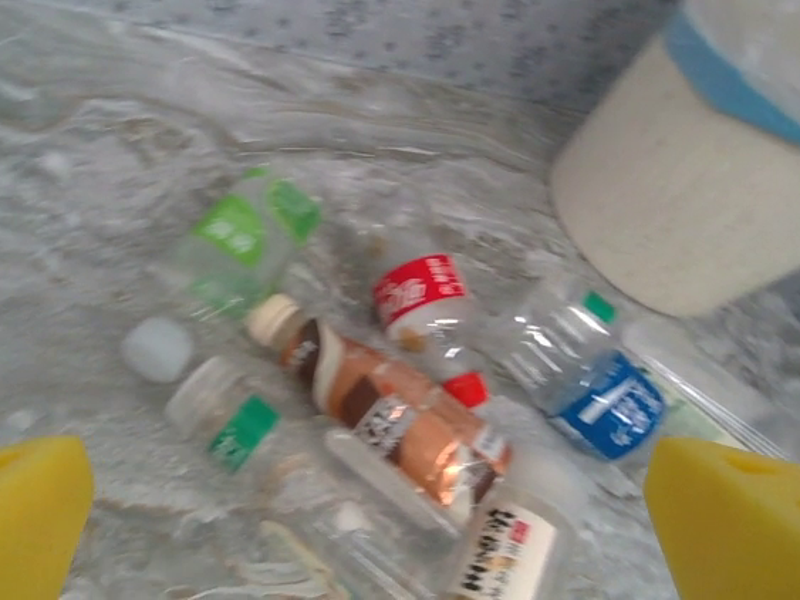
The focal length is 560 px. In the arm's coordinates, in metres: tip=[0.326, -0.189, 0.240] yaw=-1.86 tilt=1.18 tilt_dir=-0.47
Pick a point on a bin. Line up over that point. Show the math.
Bin: at (679, 188)
Where the gripper would land: below the image
Error right in the image ≈ 0.311 m
Error up in the image ≈ 0.291 m
Image right, in the arm's axes = (cos(yaw), sin(yaw)) = (cos(-1.86), sin(-1.86)) = (-0.285, -0.958)
Image up, in the arm's axes = (-sin(yaw), cos(yaw)) = (0.958, -0.285)
Move = error right * image right + error up * image up = 0.311 * (-0.285, -0.958) + 0.291 * (0.958, -0.285) = (0.190, -0.381) m
New position = tip + move = (0.326, -0.189) + (0.190, -0.381) = (0.516, -0.570) m
Length of the move = sqrt(0.190^2 + (-0.381)^2) = 0.426 m
Lined up already (within 0.02 m)? 0.426 >= 0.02, so no
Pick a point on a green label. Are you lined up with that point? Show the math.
Green label: at (232, 422)
Where the gripper would land: below the image
Error right in the image ≈ 0.004 m
Error up in the image ≈ 0.077 m
Image right, in the arm's axes = (cos(yaw), sin(yaw)) = (cos(-1.86), sin(-1.86)) = (-0.285, -0.958)
Image up, in the arm's axes = (-sin(yaw), cos(yaw)) = (0.958, -0.285)
Move = error right * image right + error up * image up = 0.004 * (-0.285, -0.958) + 0.077 * (0.958, -0.285) = (0.073, -0.026) m
New position = tip + move = (0.326, -0.189) + (0.073, -0.026) = (0.399, -0.215) m
Length of the move = sqrt(0.073^2 + (-0.026)^2) = 0.077 m
Lined up (within 0.02 m)? 0.077 >= 0.02, so no
